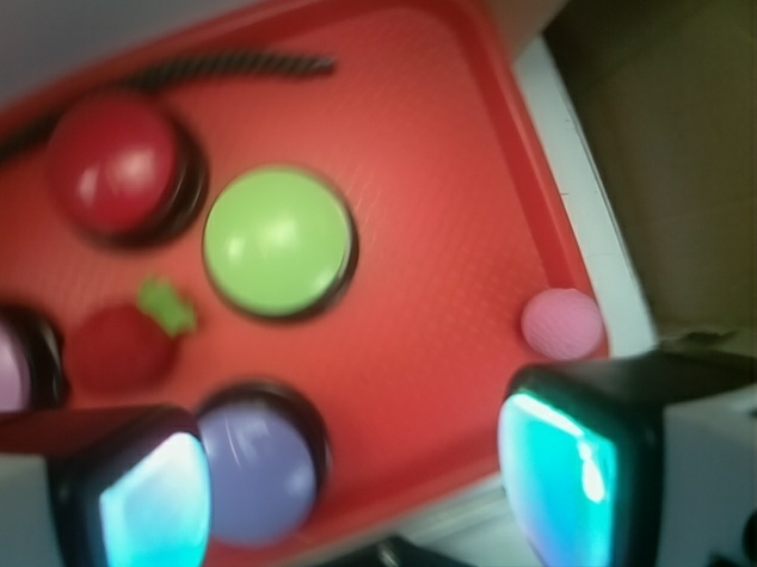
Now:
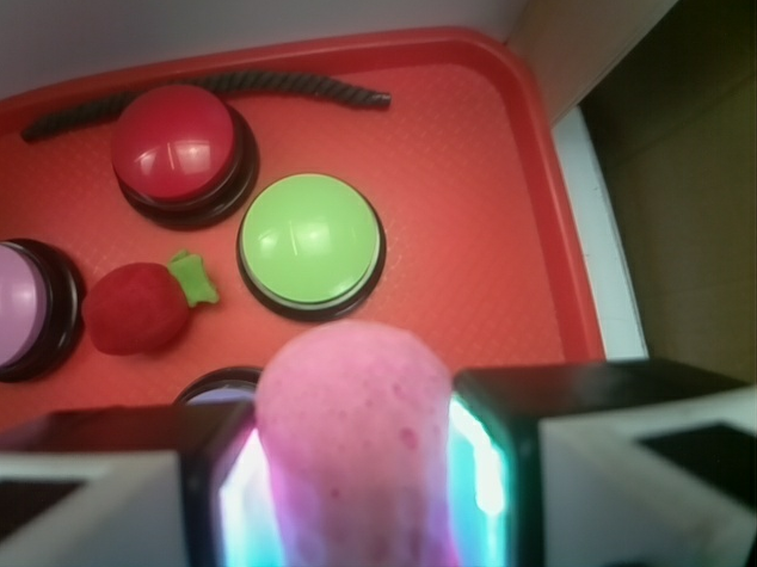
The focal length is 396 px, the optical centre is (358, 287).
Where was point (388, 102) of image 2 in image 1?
[332, 65]
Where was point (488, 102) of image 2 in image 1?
[441, 44]
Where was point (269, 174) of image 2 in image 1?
[221, 174]
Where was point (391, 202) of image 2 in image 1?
[355, 177]
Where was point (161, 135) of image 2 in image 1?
[95, 160]
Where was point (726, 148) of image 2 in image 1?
[700, 66]
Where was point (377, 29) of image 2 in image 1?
out of view
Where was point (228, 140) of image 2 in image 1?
[167, 149]
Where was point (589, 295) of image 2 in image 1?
[573, 239]
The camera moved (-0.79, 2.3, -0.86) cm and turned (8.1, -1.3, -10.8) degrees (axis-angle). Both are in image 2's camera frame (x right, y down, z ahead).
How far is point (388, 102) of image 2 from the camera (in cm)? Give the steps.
Match in image 1: (332, 65)
Lens distortion: small
Corrected for the turn = (332, 65) rotated by (-8.1, 1.3, 10.8) degrees = (377, 133)
Parallax in y = 133 - 102 = 31 px
Pixels from centre = 133 - 287 = -154 px
Depth = (focal length × move down - pixels from centre × move ahead) / parallax = (396 × 2.3 - (-154) × (-0.86)) / 31 = (910.8 - 132.44) / 31 = 778.36 / 31 = 25.1 cm
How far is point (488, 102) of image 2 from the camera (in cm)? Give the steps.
Match in image 1: (441, 44)
Lens distortion: too large to triangulate
Depth by eye ≈ 26.0 cm
